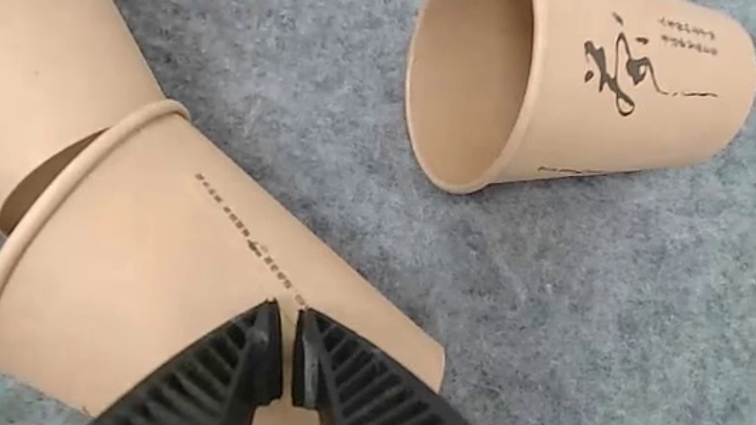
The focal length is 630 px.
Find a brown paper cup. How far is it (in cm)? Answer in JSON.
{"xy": [553, 66], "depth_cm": 15.0}
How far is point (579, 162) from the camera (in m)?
0.174
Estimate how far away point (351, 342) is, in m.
0.115
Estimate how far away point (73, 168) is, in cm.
12.3
